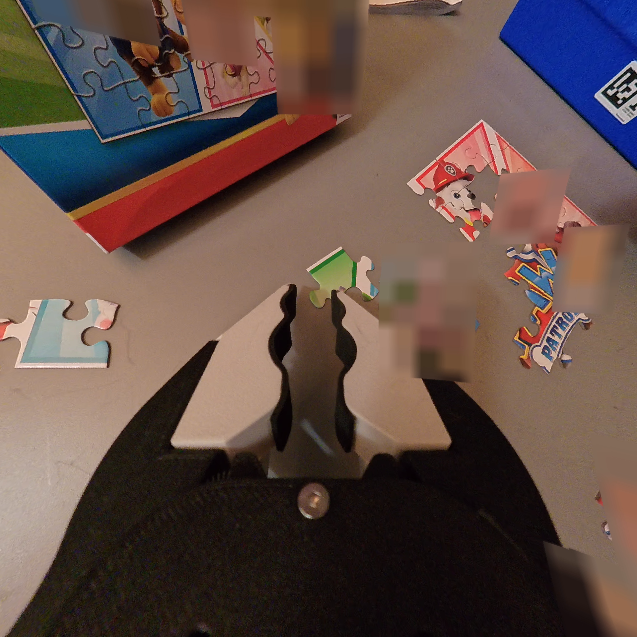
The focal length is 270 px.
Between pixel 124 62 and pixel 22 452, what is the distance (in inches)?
6.45

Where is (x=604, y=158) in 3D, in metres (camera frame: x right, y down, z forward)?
(0.282, -0.157, 0.263)

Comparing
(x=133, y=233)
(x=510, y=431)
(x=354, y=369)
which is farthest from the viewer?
(x=510, y=431)

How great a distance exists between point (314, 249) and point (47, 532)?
0.606 feet

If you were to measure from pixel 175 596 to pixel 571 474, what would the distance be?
22.9cm

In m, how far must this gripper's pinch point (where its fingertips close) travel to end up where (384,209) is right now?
0.090

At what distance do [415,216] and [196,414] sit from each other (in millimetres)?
193

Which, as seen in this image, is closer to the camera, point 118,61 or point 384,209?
point 118,61

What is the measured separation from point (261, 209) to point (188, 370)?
12.5 cm

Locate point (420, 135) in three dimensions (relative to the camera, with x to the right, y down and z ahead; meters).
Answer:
(0.084, -0.151, 0.221)

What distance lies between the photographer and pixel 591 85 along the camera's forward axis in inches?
10.03

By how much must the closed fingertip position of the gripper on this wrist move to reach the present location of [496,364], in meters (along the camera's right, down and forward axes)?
(0.119, 0.045, 0.026)

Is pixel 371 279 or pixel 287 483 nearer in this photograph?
pixel 287 483

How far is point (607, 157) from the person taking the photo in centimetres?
26.4

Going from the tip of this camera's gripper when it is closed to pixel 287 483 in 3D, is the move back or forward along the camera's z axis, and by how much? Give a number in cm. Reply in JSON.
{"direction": "back", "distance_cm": 10.0}

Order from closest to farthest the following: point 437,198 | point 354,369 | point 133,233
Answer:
point 354,369, point 133,233, point 437,198

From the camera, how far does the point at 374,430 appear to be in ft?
0.220

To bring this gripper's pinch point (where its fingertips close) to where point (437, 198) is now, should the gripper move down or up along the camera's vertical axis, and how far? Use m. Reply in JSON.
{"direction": "up", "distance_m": 0.078}

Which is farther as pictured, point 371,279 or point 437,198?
point 437,198

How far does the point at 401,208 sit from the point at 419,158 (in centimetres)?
5.3

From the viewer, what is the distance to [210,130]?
130mm

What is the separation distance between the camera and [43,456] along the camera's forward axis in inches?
4.64

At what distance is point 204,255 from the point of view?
0.157 metres

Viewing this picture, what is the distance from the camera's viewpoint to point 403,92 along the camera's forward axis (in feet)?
0.755

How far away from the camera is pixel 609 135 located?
0.876 feet

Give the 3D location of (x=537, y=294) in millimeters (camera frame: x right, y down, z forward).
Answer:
(165, -18, 201)

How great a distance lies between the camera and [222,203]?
169 millimetres
